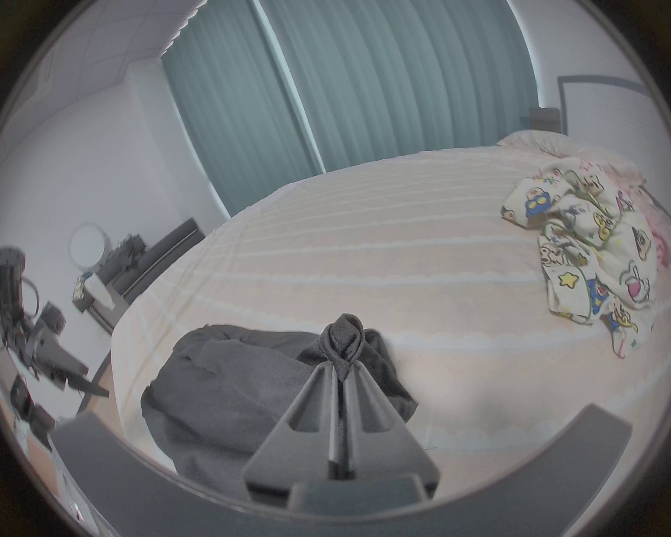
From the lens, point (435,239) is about 0.244 meters away.
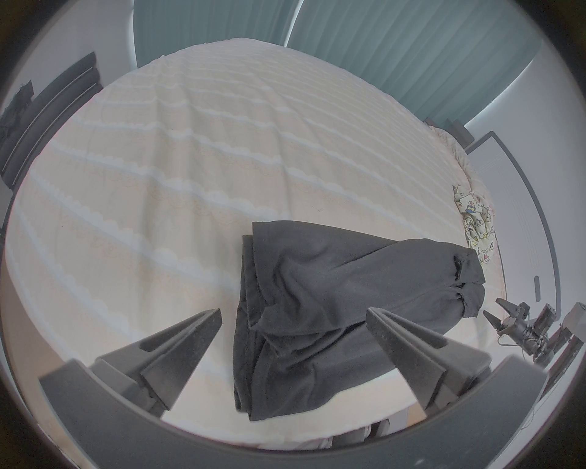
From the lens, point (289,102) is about 0.276 meters away.
